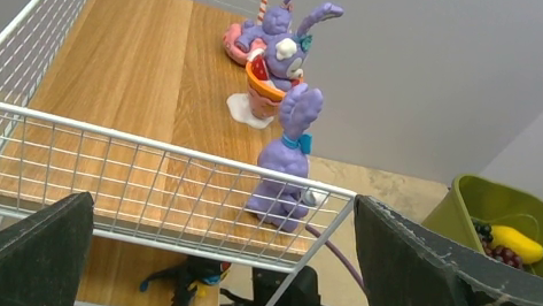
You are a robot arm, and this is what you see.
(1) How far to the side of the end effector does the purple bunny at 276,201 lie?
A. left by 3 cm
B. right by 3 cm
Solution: B
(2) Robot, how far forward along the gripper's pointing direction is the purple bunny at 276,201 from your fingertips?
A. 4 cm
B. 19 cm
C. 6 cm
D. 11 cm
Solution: C
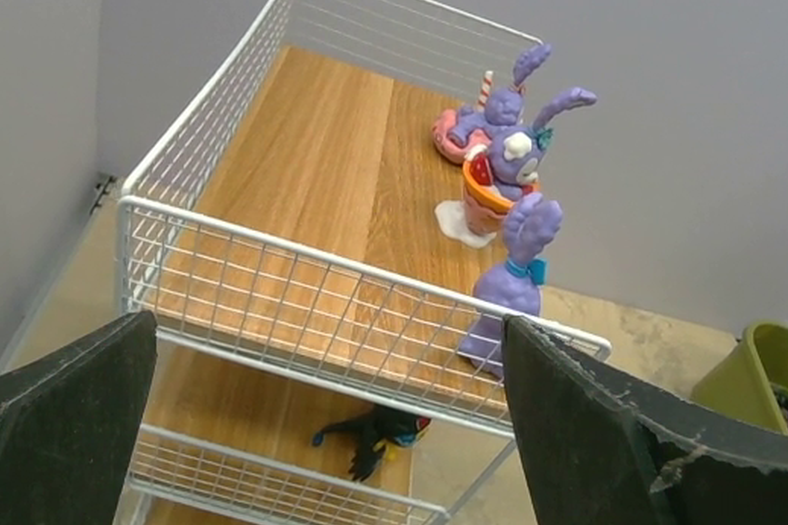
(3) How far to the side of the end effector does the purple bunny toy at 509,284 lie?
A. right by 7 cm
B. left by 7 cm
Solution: A
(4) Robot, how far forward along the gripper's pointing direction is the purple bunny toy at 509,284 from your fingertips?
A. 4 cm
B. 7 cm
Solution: B
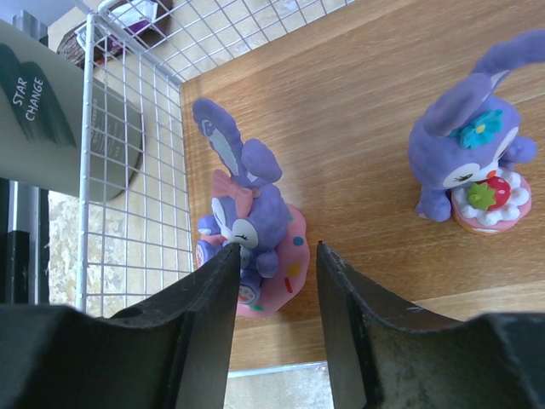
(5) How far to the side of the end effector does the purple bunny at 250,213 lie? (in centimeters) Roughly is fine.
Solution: left by 1 cm
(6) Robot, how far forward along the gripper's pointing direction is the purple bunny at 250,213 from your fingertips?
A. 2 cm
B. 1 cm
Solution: B
